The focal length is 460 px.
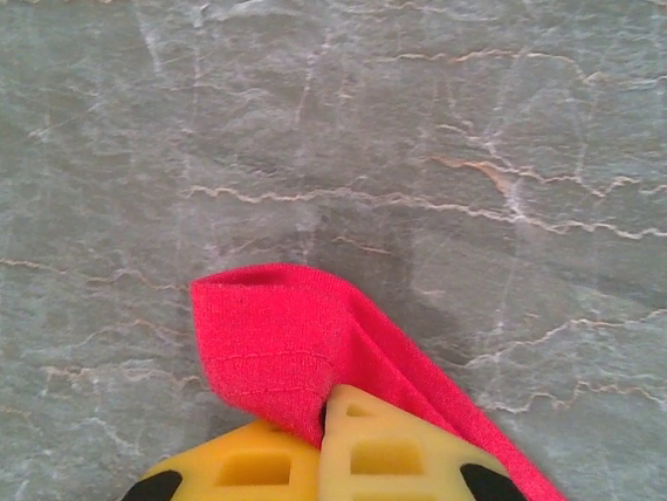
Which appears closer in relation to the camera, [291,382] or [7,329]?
[291,382]

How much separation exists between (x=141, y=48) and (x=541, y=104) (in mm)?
88

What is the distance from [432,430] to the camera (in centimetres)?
7.5

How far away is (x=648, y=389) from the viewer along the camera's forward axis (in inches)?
3.82

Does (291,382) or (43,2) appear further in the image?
(43,2)

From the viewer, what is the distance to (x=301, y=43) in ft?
0.325

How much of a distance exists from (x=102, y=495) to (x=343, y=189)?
8.5 centimetres

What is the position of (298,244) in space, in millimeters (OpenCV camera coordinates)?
(-7, -1, 99)

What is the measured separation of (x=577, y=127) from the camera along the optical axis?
0.098m

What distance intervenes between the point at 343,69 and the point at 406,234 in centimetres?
3.8

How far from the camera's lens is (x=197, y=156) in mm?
99

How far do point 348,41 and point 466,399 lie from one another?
0.261ft

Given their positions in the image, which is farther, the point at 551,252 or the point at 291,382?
the point at 551,252

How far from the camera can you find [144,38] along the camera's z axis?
0.100 metres

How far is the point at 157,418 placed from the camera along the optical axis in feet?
0.324

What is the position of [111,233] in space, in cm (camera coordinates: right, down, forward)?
(-4.9, -0.4, 9.9)

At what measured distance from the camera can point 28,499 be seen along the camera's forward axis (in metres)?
0.099

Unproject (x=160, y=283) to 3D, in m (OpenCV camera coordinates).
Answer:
(-0.038, 0.007, 0.099)

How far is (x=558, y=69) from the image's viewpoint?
0.322ft

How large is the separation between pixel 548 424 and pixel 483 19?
0.087 meters

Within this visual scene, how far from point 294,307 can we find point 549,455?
63 mm
